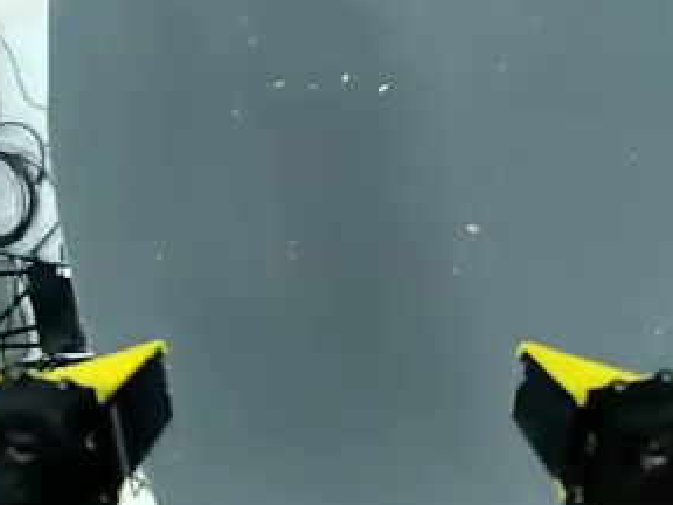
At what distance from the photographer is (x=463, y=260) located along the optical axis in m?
0.283

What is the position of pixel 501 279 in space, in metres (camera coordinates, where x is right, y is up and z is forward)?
(0.098, -0.018, 0.283)

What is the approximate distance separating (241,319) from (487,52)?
0.219 m

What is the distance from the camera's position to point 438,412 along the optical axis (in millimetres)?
290

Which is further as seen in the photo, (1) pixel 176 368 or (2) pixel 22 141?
(2) pixel 22 141

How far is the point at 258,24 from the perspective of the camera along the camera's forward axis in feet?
0.893

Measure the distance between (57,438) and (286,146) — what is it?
0.750 feet

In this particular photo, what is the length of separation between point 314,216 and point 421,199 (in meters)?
0.063

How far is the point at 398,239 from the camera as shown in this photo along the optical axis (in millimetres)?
282

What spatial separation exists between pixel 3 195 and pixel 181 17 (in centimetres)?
93.9

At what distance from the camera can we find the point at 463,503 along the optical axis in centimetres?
29.7

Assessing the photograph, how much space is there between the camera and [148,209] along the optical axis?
28.2 cm

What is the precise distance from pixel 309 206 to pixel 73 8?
0.216 metres

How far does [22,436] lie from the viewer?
6.8 cm

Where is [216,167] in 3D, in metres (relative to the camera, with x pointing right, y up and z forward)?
(-0.071, 0.049, 0.279)

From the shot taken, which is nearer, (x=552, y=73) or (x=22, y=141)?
(x=552, y=73)

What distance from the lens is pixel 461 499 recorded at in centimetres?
29.6

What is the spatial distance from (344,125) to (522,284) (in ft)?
0.471

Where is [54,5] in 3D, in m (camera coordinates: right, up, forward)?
(-0.202, 0.165, 0.273)

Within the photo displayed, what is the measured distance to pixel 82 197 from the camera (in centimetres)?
28.2
